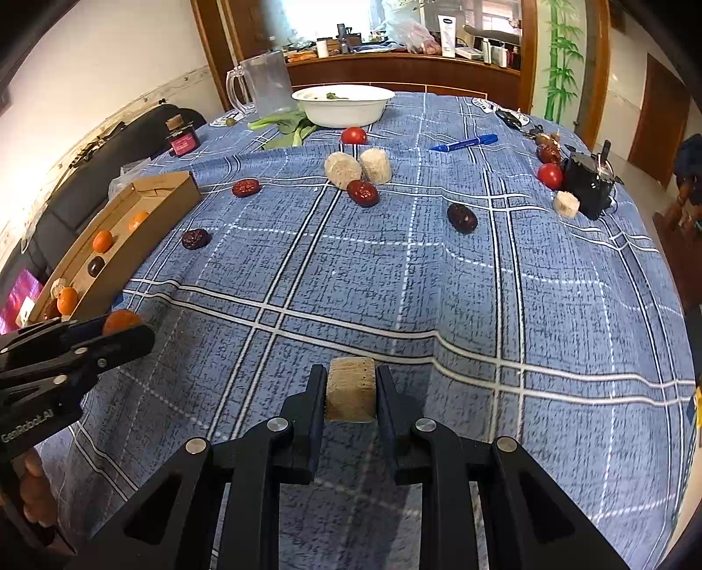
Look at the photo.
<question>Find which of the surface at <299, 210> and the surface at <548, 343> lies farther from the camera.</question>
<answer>The surface at <299, 210> is more distant.</answer>
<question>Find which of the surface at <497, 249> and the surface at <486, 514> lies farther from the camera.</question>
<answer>The surface at <497, 249> is more distant.</answer>
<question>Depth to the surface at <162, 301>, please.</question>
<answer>Estimated at 18.8 cm.</answer>
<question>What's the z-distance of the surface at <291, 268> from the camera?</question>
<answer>Around 18.9 cm.</answer>
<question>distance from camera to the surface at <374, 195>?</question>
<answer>20.9 cm.</answer>
